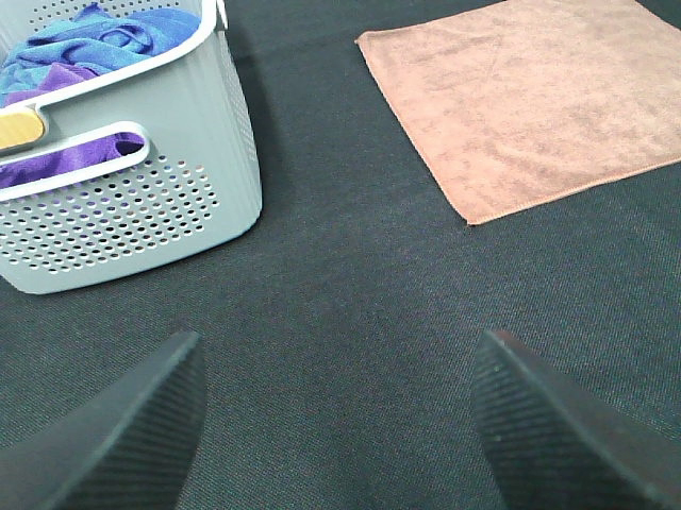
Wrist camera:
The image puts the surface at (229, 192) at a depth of 43.2 cm.
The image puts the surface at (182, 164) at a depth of 39.1 cm.
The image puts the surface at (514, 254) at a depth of 42.8 cm.
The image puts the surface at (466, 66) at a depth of 60.1 cm.
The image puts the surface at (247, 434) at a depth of 36.1 cm.
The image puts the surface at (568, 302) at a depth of 39.5 cm.
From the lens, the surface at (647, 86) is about 53.8 cm away.
